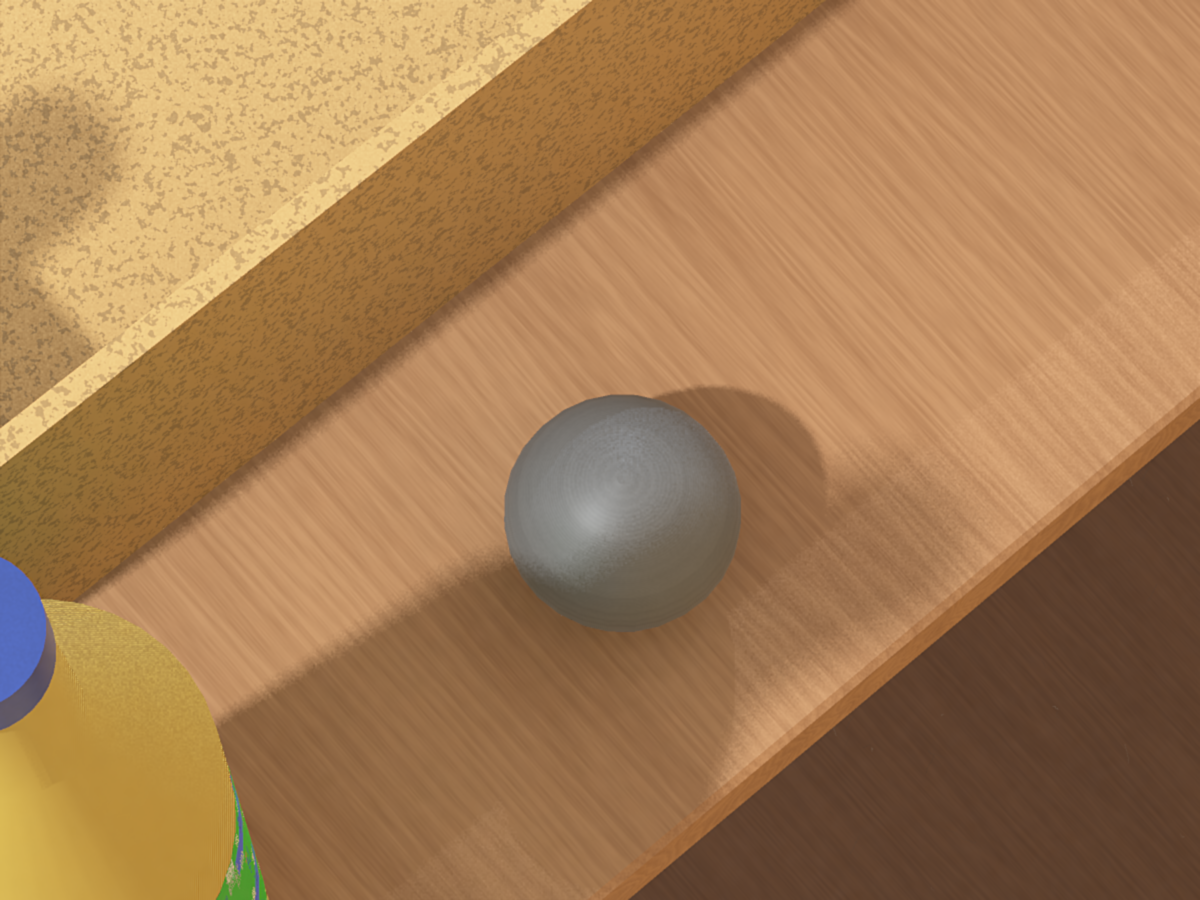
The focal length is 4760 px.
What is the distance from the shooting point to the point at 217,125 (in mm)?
1193

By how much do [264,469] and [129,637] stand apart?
0.219m

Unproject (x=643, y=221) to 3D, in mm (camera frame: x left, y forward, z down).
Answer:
(-11, 1188, -57)

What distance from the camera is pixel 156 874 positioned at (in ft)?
3.079

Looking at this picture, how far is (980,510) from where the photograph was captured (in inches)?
45.91

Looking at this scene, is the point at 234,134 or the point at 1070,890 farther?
the point at 1070,890

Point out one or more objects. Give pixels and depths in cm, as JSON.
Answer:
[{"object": "ball", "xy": [622, 513], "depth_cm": 110.7}]

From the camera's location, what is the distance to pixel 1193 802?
1797mm

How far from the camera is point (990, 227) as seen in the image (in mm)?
1188

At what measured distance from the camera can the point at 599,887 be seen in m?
1.138

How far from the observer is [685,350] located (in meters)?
1.178

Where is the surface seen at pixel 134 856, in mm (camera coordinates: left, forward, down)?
(91, 930, 79)

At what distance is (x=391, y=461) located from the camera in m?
1.169

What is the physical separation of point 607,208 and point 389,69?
2.59 inches

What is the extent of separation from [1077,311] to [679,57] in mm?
119

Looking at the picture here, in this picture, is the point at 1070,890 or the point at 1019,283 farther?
the point at 1070,890

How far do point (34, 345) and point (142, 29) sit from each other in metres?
0.088
